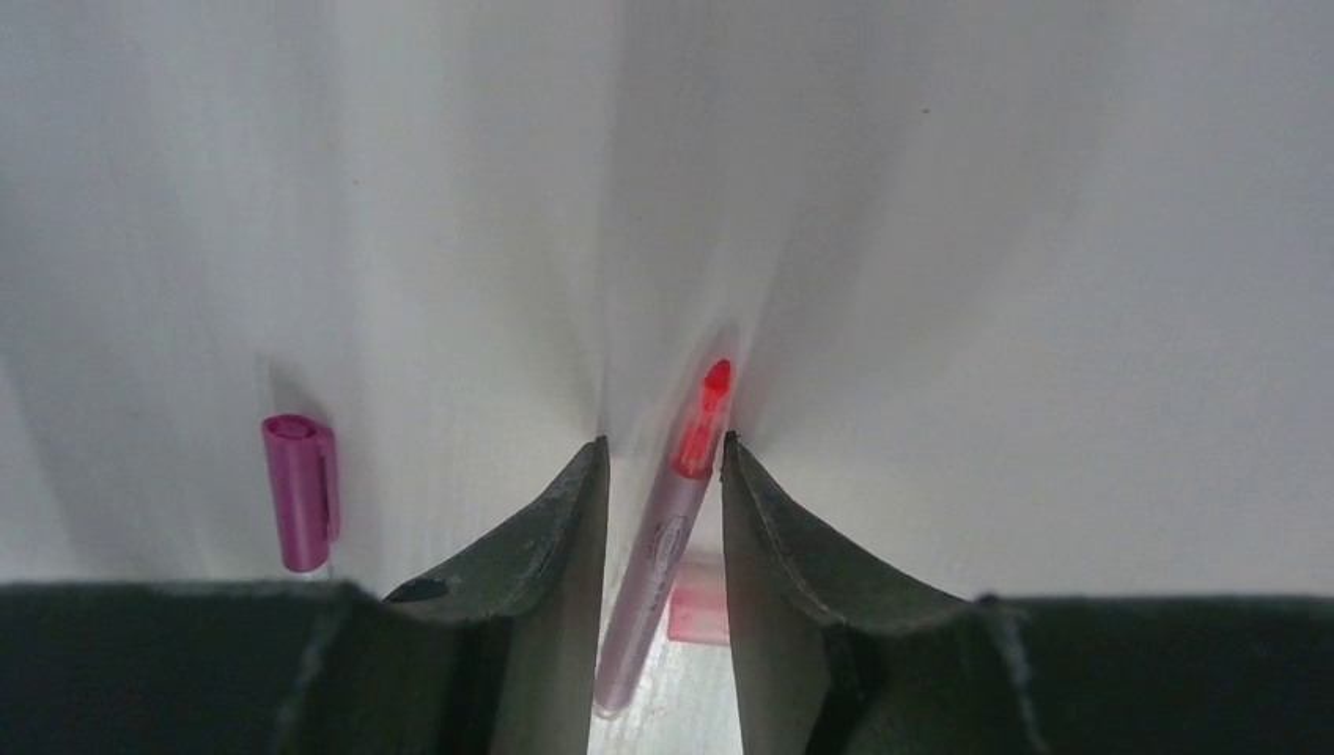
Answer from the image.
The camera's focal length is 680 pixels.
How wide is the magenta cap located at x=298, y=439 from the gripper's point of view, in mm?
15 mm
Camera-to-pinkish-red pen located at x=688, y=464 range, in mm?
151 mm from the camera.
